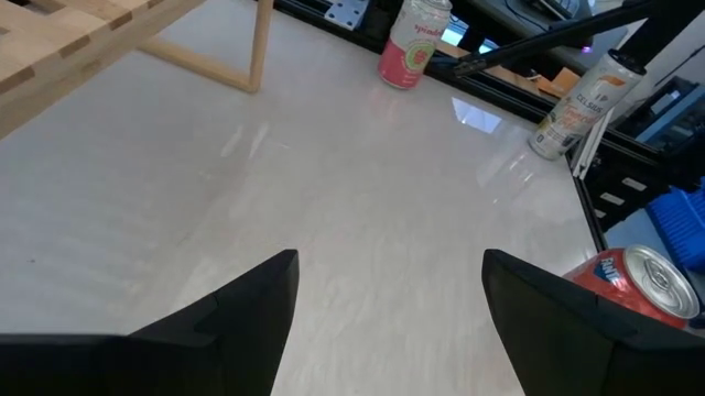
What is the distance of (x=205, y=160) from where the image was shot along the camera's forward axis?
1.083 ft

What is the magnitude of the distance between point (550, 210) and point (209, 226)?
1.353ft

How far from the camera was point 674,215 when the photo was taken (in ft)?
7.04

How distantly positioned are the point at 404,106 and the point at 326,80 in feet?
0.38

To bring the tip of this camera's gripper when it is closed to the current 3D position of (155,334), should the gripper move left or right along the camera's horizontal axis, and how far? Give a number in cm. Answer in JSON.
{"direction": "left", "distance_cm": 4.3}

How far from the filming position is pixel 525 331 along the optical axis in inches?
3.25

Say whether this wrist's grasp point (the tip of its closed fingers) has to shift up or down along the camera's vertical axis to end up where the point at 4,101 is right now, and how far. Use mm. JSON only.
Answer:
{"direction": "up", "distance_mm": 51}

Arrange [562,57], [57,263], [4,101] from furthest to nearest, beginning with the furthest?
[562,57], [57,263], [4,101]

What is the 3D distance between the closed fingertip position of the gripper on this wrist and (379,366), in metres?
0.19

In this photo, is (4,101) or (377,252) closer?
(4,101)

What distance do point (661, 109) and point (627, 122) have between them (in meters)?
0.26

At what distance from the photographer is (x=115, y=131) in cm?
31.7

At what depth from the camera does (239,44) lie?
0.46 meters

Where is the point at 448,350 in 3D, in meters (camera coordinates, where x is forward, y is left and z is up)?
(0.293, -0.077, -0.123)

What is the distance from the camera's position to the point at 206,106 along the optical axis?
37.4 centimetres

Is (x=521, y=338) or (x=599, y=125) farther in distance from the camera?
(x=599, y=125)

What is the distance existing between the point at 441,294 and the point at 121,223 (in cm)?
27.0

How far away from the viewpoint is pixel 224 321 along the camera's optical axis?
0.206 ft

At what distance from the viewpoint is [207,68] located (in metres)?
0.40

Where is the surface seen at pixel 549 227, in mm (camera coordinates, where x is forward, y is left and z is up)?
(442, -241, -31)

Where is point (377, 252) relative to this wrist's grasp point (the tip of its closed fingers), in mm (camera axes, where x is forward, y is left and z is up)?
(220, -10, -28)

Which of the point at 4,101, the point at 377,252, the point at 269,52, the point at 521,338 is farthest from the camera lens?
the point at 269,52

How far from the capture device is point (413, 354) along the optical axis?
281mm

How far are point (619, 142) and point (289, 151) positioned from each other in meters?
0.61

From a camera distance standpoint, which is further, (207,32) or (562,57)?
(562,57)

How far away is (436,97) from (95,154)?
0.44 m

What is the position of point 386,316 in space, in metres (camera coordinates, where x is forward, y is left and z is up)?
(0.293, -0.025, -0.094)
